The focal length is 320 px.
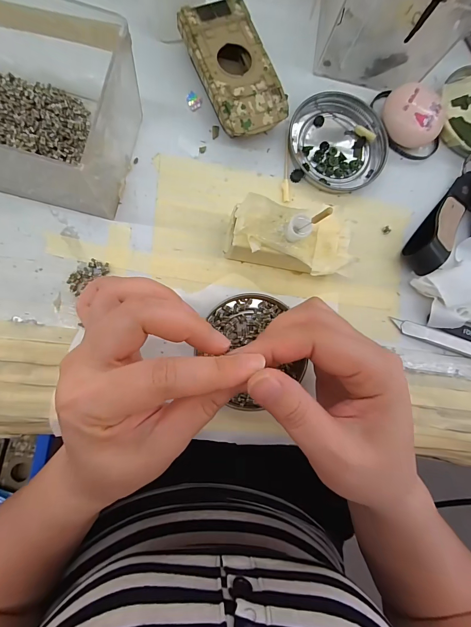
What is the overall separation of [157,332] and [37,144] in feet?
0.554

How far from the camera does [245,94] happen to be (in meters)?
0.224

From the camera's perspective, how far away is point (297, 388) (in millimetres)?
144

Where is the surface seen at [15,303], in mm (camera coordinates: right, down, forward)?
(-148, -6, 213)

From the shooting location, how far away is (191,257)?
0.232 metres

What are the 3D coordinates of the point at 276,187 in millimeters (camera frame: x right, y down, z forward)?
(32, -97, 245)

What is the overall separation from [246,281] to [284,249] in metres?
0.040

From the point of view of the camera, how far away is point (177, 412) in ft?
0.503

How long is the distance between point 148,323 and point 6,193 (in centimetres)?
16.5

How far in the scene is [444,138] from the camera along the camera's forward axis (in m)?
0.264

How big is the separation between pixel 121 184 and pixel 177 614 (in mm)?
269

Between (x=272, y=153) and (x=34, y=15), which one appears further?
(x=272, y=153)

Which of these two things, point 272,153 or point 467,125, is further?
point 467,125

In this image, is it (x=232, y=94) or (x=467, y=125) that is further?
(x=467, y=125)

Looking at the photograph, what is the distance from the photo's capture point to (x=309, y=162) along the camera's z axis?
25.0cm

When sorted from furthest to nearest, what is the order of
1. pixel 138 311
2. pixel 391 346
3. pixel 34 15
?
pixel 391 346 > pixel 34 15 > pixel 138 311

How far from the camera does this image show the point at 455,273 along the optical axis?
9.39 inches

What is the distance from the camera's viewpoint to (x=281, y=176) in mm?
246

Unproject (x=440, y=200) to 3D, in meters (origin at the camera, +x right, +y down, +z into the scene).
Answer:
(0.168, -0.093, 0.260)

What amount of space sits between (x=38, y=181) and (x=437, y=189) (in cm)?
30.8

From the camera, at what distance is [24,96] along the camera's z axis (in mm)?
219

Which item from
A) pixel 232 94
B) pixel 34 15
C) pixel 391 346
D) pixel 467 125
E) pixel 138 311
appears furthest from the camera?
pixel 467 125

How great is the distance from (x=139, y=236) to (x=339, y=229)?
0.458 feet
